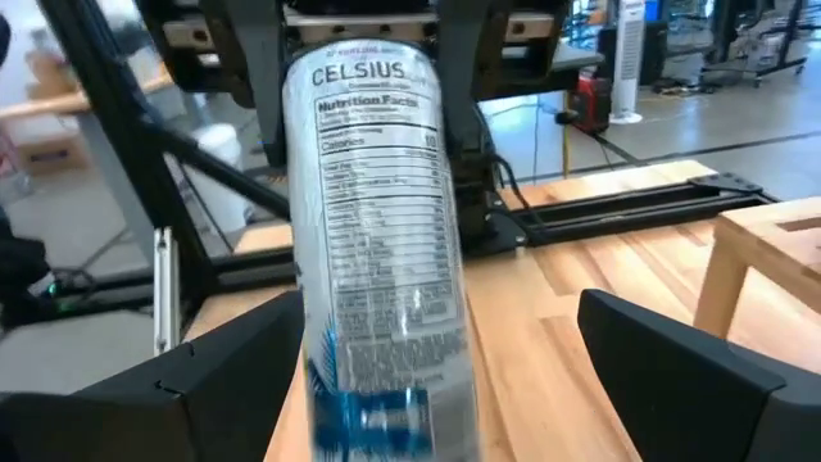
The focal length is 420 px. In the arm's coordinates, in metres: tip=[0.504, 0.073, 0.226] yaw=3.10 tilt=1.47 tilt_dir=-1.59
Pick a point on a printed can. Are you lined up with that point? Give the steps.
Printed can: at (372, 244)
Spot straight below the gripper: (461, 400)
Error right in the image ~ -0.020 m
Error up in the image ~ 0.020 m
Image right, in the arm's axes = (cos(yaw), sin(yaw)) = (cos(3.10), sin(3.10)) = (-0.999, 0.042)
Image up, in the arm's axes = (-sin(yaw), cos(yaw)) = (-0.042, -0.999)
Move = error right * image right + error up * image up = -0.020 * (-0.999, 0.042) + 0.020 * (-0.042, -0.999) = (0.019, -0.021) m
Goal = tip + move = (0.504, 0.073) + (0.019, -0.021) = (0.523, 0.052) m
Distance to move = sqrt(0.019**2 + (-0.021)**2) = 0.028 m
Lined up (within 0.02 m)? 0.028 >= 0.02, so no
